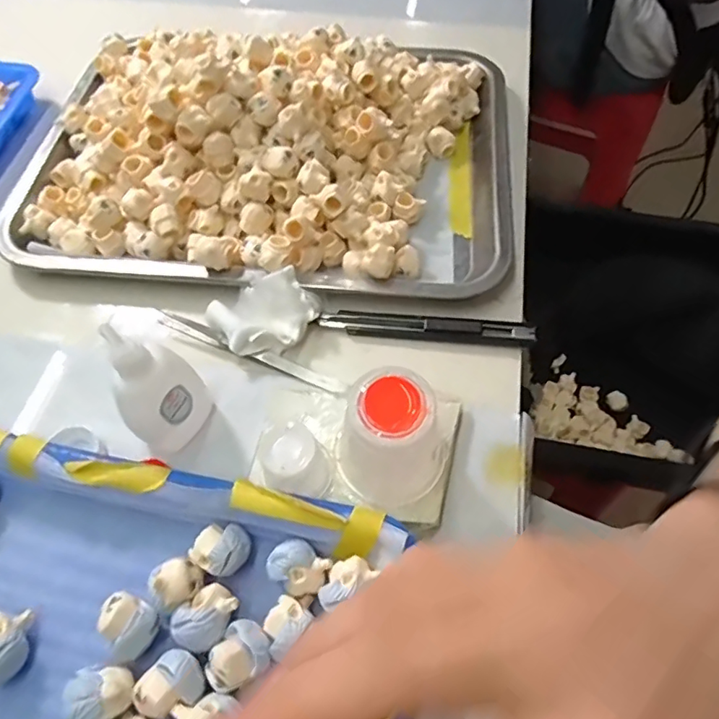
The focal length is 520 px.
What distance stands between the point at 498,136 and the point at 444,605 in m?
0.369

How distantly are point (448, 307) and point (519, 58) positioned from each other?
0.923ft

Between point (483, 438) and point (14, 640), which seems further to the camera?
point (483, 438)

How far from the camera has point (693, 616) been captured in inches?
5.32

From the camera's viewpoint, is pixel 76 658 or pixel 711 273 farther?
pixel 711 273

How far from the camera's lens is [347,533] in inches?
9.72

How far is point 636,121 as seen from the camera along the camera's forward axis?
93.5cm

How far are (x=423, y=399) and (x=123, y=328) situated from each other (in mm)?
214

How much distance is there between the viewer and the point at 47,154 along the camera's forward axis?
398mm

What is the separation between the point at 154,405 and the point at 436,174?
0.270 meters

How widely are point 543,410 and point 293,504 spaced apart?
1.253 ft

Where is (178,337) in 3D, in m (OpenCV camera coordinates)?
(-0.115, -0.014, 0.333)

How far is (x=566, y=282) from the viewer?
2.018 feet

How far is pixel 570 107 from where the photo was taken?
3.049 feet

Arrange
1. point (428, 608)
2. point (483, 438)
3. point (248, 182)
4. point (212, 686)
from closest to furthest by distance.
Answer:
point (428, 608) < point (212, 686) < point (483, 438) < point (248, 182)

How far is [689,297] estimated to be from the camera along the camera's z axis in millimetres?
563

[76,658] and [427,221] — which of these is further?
[427,221]

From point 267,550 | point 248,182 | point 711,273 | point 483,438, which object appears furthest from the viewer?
point 711,273

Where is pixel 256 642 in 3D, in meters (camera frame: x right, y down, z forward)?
(-0.045, 0.123, 0.227)

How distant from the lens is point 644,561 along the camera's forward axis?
14.8cm

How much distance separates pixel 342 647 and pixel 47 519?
0.727ft

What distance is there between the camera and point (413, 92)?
16.02 inches

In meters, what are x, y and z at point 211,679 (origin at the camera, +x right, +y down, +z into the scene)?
(-0.064, 0.138, 0.227)
